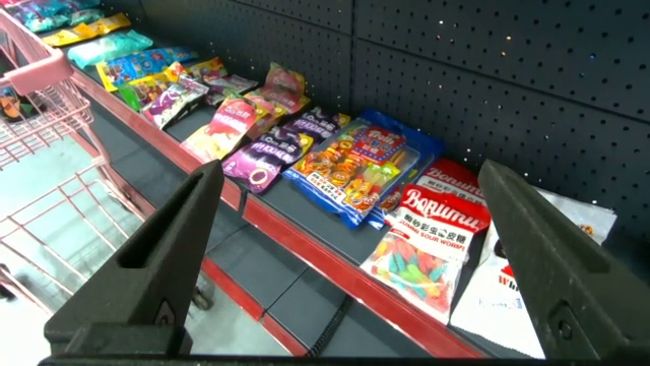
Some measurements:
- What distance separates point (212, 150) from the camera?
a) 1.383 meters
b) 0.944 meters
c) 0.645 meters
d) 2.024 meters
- c) 0.645 meters
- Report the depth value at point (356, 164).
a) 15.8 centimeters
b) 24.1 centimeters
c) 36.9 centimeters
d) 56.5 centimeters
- d) 56.5 centimeters
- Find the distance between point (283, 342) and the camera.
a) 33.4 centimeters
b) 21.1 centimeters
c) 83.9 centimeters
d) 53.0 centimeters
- c) 83.9 centimeters
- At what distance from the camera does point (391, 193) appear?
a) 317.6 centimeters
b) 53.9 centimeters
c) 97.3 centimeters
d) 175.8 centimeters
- b) 53.9 centimeters
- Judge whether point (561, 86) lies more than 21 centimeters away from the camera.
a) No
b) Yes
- b) Yes
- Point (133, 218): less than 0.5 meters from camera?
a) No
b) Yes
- a) No
